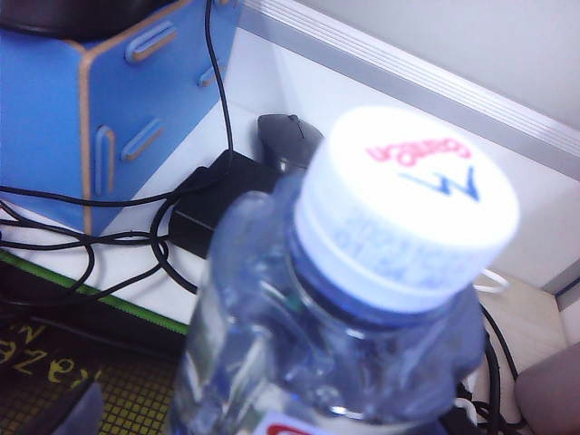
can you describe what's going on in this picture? a clear plastic bottle with a white cap is right up close to the camera on a cluttered desk. behind it there's a blue box, a black mouse and a bunch of tangled black cables. a dark mat with green edging and yellow markings is at the lower left.
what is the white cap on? a clear plastic bottle
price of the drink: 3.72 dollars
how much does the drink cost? the drink costs 3.72 dollars.
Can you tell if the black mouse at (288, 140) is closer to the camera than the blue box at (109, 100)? No.
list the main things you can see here bottle, blue box, black mouse, black cables, dark mat
